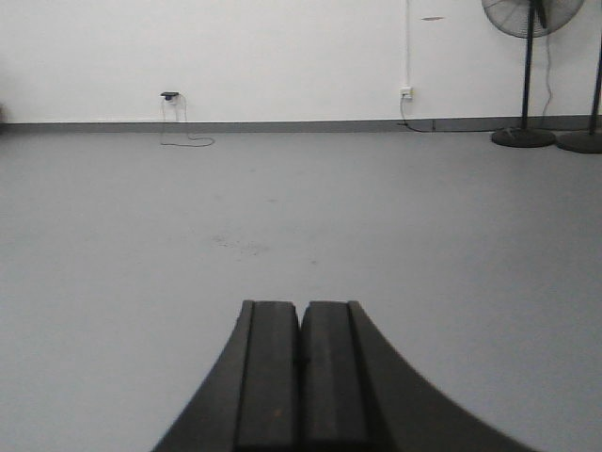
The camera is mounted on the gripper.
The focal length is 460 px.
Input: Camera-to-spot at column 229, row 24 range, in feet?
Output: 12.1 feet
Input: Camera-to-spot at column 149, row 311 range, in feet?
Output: 5.6 feet
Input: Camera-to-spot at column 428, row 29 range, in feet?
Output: 10.9 feet
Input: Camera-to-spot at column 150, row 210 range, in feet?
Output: 8.6 feet
